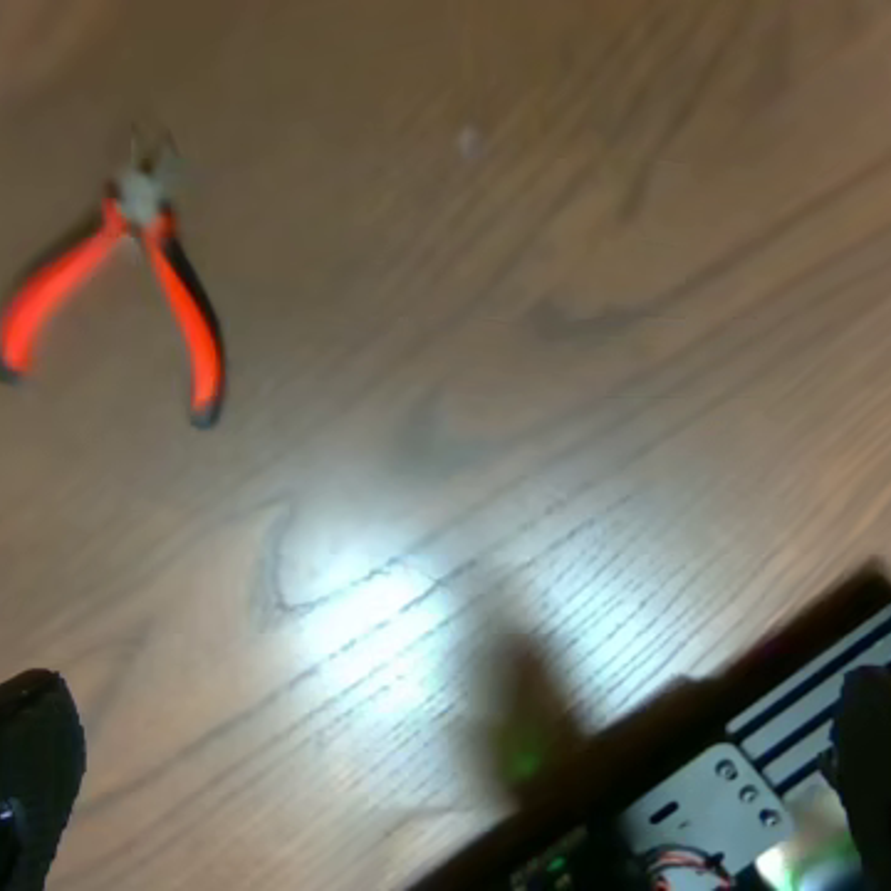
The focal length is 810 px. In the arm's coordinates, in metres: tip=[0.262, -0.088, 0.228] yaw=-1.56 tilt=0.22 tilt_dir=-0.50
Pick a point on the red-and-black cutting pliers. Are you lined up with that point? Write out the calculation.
Red-and-black cutting pliers: pixel (137, 211)
Going straight down, the gripper lands at: (378, 390)
Offset right in the picture ~ -0.090 m
Offset up in the picture ~ 0.070 m
Picture right, in the arm's axes = (cos(yaw), sin(yaw)) = (cos(-1.56), sin(-1.56)) = (0.011, -1.000)
Picture up, in the arm's axes = (-sin(yaw), cos(yaw)) = (1.000, 0.011)
Move = offset right * picture right + offset up * picture up = -0.090 * (0.011, -1.000) + 0.070 * (1.000, 0.011) = (0.069, 0.091) m
Target = tip + move = (0.262, -0.088) + (0.069, 0.091) = (0.331, 0.003) m
Length of the move = sqrt(0.069**2 + 0.091**2) = 0.114 m
Lined up (within 0.02 m)? 0.114 >= 0.02, so no
